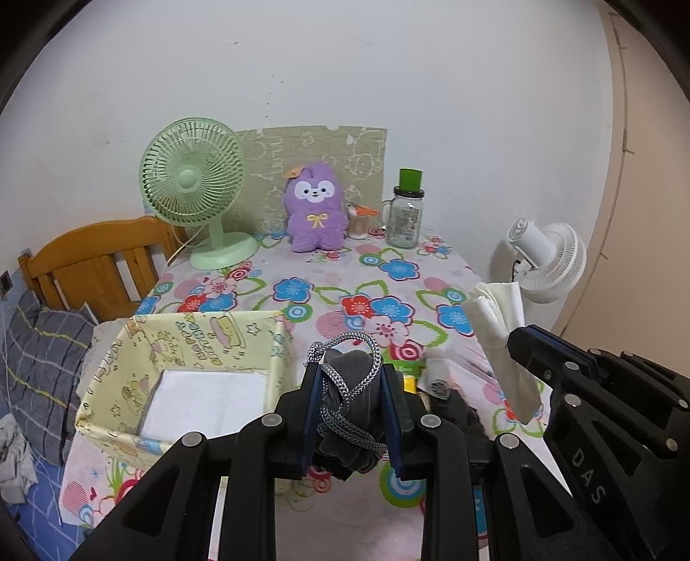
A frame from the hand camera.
the white fan is the destination; in depth from the camera, the pale yellow patterned box at column 214, row 341 goes farther
In this picture, the pale yellow patterned box at column 214, row 341 is positioned, with respect to the white fan, to the left.
To reach the purple plush toy, the white fan would have to move horizontally in the image, toward the left.
